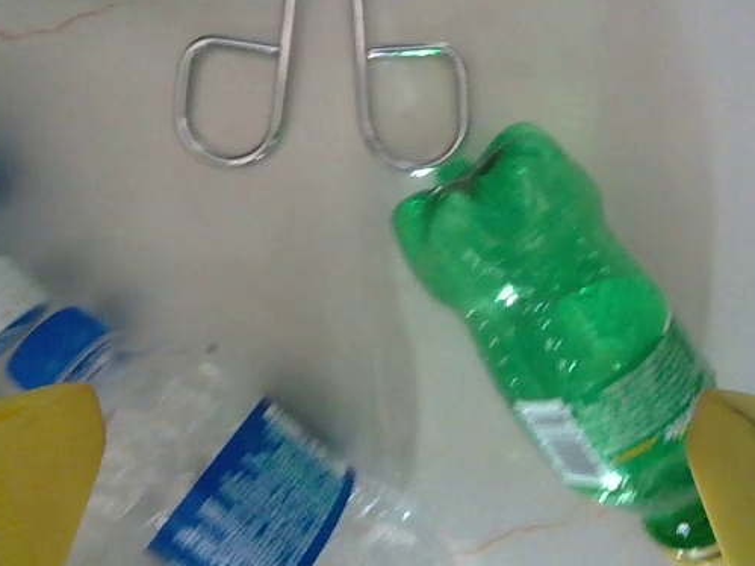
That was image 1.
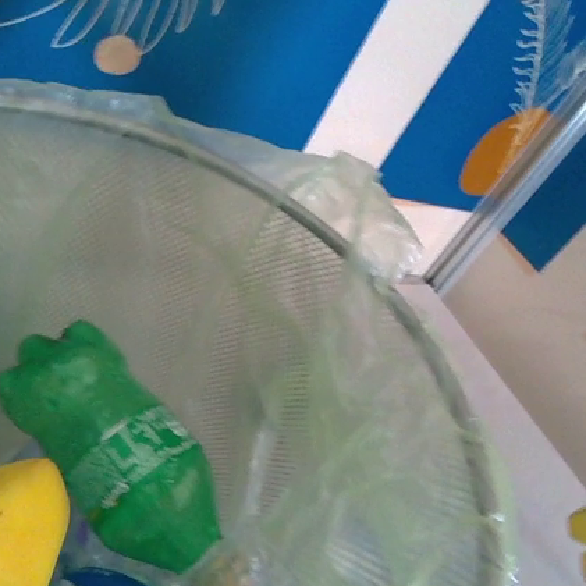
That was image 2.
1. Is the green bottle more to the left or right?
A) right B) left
B
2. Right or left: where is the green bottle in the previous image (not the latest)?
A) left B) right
B
